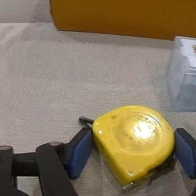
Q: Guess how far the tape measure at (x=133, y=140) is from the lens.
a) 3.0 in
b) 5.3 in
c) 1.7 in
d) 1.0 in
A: b)
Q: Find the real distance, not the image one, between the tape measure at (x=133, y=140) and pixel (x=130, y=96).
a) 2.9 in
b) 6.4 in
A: a)
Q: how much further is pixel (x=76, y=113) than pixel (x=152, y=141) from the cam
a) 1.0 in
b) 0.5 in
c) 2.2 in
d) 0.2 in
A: c)
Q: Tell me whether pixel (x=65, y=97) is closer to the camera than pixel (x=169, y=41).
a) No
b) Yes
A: b)
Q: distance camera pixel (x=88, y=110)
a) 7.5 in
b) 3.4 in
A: a)
